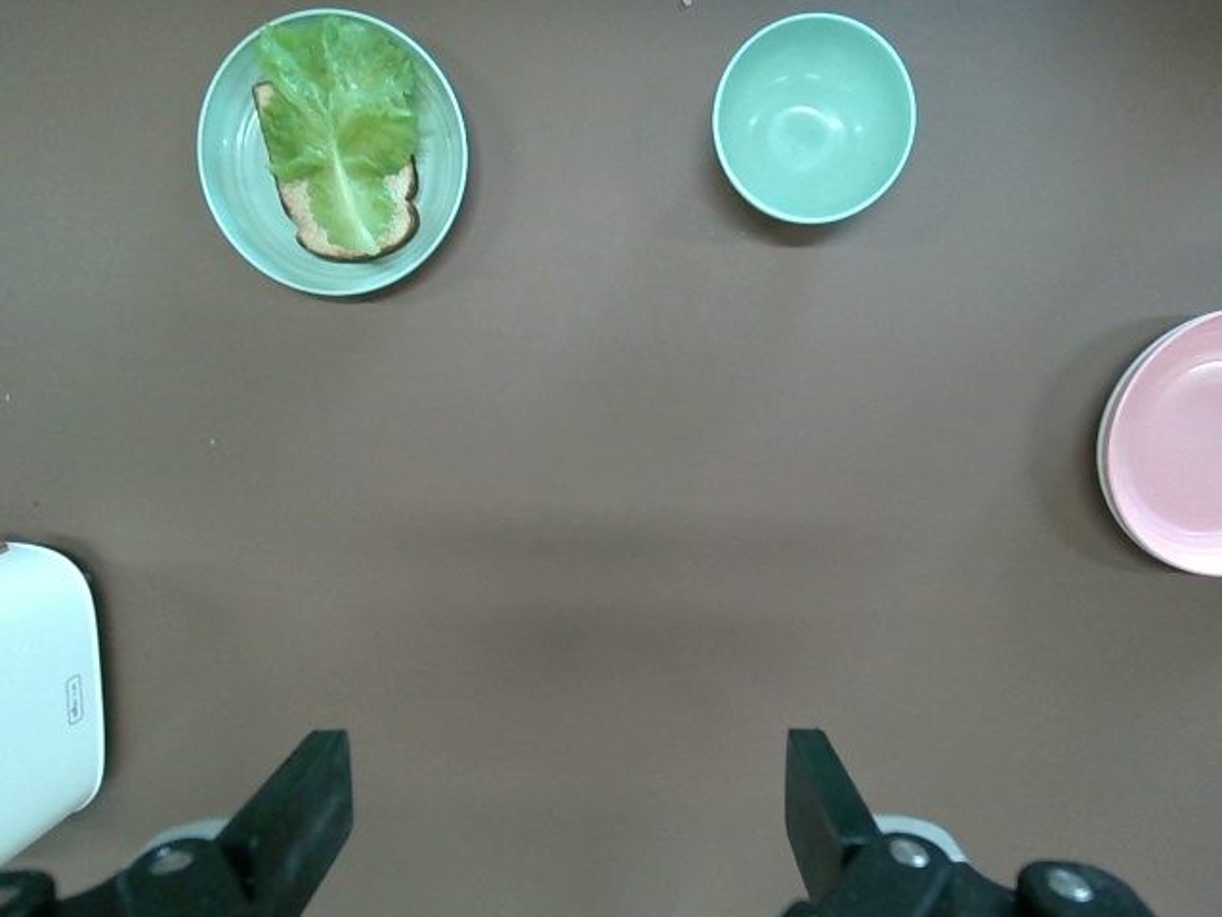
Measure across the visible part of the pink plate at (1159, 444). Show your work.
True size ~ 16.2 cm
Endpoints: (1160, 339), (1160, 558)
Size in pixels = 558 - 339 = 219 px
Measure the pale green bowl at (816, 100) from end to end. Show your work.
True size ~ 13.7 cm
Endpoints: (743, 47), (884, 189)
Size in pixels = sqrt((884 - 743)**2 + (189 - 47)**2) = 200 px
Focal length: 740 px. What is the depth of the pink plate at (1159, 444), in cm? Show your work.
Distance from the camera = focal length * true size / size in pixels = 740 * 16.2 / 219 = 54.7 cm
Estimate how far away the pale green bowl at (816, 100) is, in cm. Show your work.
Distance from the camera = focal length * true size / size in pixels = 740 * 13.7 / 200 = 50.7 cm
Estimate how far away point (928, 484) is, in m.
0.570
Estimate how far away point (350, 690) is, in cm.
61.1
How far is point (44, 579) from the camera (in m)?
0.561
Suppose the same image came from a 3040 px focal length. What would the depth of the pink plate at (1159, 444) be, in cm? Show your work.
Distance from the camera = focal length * true size / size in pixels = 3040 * 16.2 / 219 = 224.9 cm
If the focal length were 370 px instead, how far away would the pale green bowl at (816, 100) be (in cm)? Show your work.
Distance from the camera = focal length * true size / size in pixels = 370 * 13.7 / 200 = 25.3 cm
